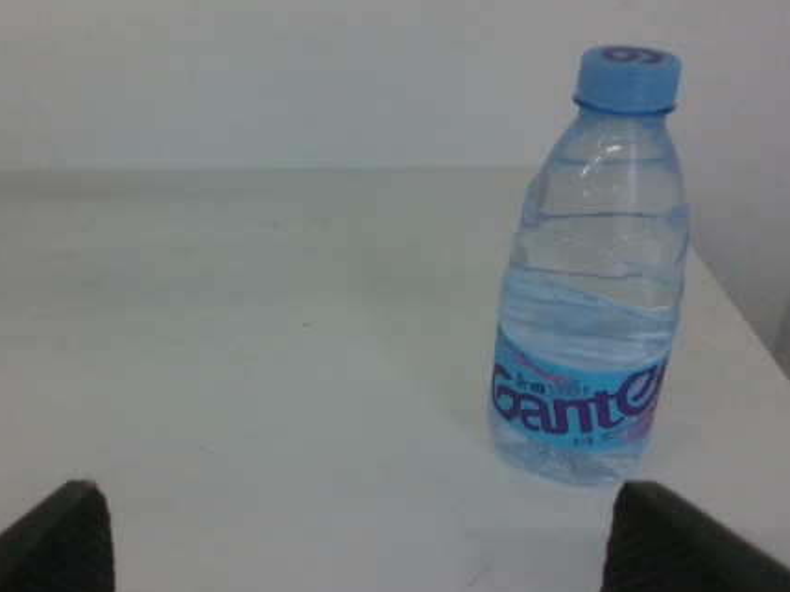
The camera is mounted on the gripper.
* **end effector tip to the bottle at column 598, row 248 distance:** 0.198 m
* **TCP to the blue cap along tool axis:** 0.168 m
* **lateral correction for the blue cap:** Right
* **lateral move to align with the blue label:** Right: 0.092 m
